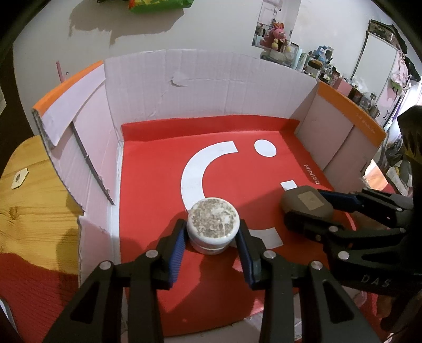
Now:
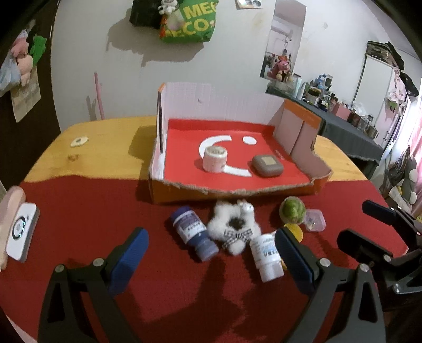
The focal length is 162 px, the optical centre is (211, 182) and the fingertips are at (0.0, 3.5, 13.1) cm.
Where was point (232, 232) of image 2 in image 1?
out of view
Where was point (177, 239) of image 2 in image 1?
out of view
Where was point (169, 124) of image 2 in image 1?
[124, 135]
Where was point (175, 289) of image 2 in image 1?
out of view
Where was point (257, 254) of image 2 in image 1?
out of view
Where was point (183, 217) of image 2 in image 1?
out of view
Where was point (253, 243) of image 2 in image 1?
out of view
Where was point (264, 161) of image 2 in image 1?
[304, 203]
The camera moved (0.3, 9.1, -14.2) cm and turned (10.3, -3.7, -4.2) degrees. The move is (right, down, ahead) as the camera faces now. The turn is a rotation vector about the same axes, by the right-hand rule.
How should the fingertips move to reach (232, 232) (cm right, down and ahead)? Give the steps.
In image 1: out of view, so can't triangulate
Estimated depth ≈ 16.4 cm
Right of the camera ≈ 2.3 cm
Down from the camera ≈ 5.3 cm
From the fingertips = (right, down, depth) − fingertips = (2.3, 5.3, 16.4) − (0.0, 3.5, 13.1) = (2.3, 1.8, 3.3) cm
Between the fingers? no
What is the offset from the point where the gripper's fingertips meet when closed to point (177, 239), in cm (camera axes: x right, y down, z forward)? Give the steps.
In image 1: out of view, so can't triangulate
Estimated depth ≈ 16.5 cm
Right of the camera ≈ -3.6 cm
Down from the camera ≈ 6.1 cm
From the fingertips = (right, down, depth) − fingertips = (-3.6, 6.1, 16.5) − (0.0, 3.5, 13.1) = (-3.6, 2.6, 3.4) cm
Between the fingers? no
